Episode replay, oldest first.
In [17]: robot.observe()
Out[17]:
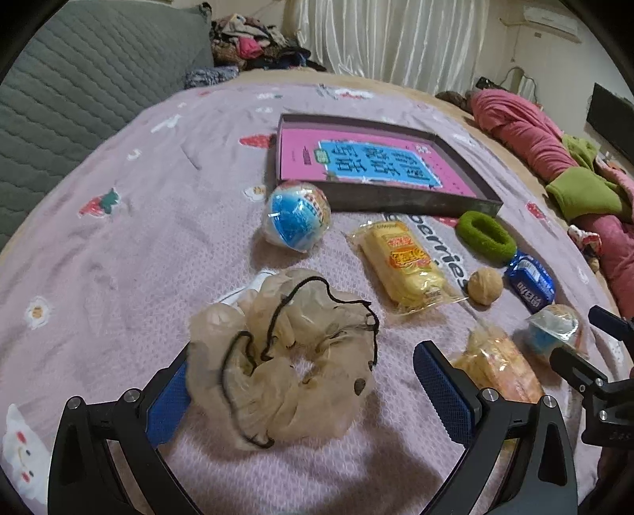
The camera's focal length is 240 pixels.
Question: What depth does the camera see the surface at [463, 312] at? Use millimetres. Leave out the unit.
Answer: 165

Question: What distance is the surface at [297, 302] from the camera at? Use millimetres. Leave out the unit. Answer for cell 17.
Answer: 119

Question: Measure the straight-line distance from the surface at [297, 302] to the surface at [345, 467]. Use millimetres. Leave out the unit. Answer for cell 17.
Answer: 92

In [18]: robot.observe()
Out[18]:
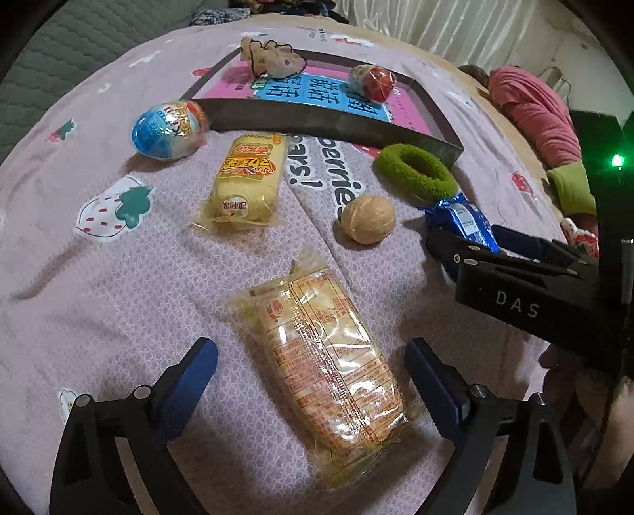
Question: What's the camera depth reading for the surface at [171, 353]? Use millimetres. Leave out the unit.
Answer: 100

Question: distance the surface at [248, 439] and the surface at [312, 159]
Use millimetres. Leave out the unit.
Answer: 200

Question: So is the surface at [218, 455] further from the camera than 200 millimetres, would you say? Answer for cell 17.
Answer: No.

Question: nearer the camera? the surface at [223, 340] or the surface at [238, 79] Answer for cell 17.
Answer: surface at [223, 340]

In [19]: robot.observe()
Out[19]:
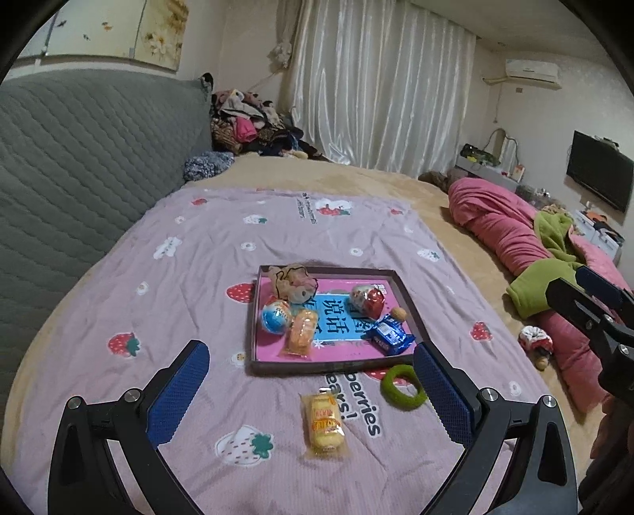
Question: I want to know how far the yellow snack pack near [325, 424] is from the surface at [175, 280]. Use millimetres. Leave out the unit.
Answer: 399

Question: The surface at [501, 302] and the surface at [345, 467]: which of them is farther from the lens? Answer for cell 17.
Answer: surface at [501, 302]

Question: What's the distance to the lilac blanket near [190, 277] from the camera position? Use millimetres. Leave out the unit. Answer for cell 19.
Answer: 473

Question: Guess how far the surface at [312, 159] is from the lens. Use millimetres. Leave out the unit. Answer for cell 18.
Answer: 191

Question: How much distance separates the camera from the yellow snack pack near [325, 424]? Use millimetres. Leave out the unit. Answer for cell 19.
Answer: 260

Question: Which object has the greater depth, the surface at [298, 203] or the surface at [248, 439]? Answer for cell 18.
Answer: surface at [298, 203]

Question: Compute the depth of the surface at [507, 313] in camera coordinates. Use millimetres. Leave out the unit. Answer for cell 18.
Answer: 79

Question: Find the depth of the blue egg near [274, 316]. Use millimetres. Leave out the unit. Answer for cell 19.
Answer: 370

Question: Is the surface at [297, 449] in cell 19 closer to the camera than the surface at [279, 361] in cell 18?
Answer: No.

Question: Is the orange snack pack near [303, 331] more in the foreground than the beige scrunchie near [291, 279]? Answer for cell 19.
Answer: Yes.

